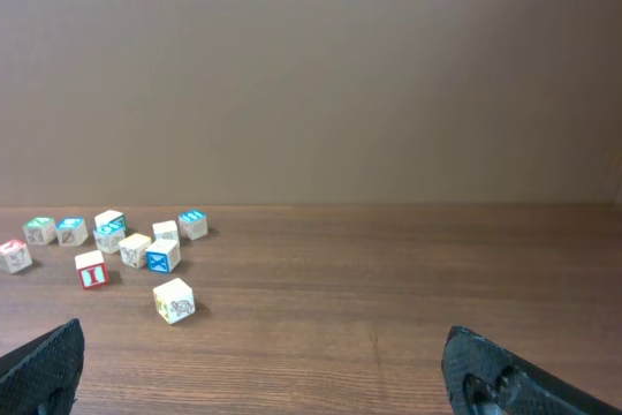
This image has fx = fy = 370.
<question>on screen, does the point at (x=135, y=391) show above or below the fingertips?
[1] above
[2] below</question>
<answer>2</answer>
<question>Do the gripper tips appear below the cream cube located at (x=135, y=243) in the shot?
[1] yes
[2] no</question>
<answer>1</answer>
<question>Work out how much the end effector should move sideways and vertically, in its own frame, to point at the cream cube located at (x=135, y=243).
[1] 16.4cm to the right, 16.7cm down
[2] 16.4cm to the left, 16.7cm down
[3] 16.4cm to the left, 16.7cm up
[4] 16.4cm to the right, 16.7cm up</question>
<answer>2</answer>
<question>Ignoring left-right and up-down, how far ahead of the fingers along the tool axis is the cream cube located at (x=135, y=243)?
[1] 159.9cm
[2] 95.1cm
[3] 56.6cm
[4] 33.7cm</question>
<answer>4</answer>
